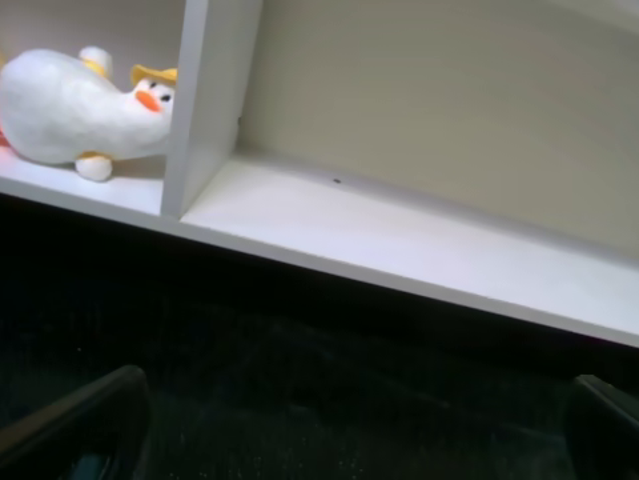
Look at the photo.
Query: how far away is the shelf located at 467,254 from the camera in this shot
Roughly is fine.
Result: 39 centimetres
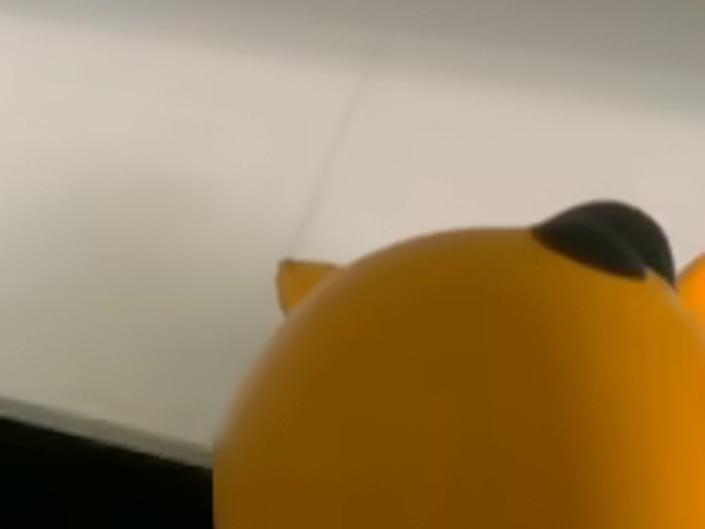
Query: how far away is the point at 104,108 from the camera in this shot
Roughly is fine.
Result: 35 centimetres
